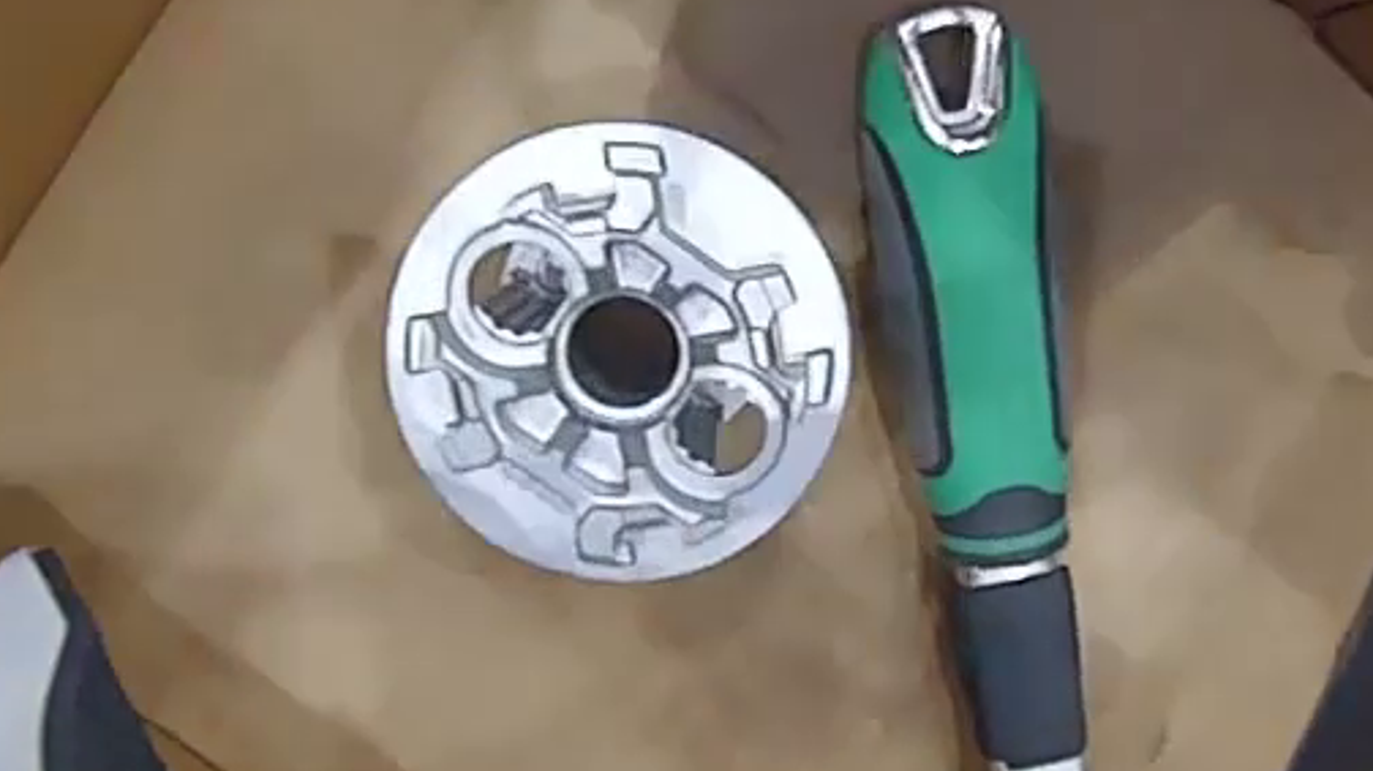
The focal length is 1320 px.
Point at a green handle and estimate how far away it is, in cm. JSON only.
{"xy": [949, 129], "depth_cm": 19.3}
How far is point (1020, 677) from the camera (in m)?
0.22
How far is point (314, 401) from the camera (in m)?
0.22
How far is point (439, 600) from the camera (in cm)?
23.1
